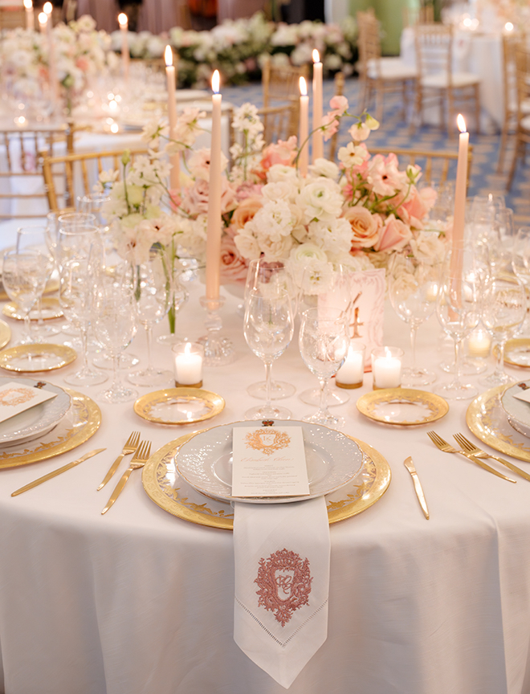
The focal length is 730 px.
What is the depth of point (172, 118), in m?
1.773
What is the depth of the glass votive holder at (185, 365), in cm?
148.2
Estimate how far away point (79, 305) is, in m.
1.528
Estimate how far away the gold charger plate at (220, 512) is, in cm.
111.9
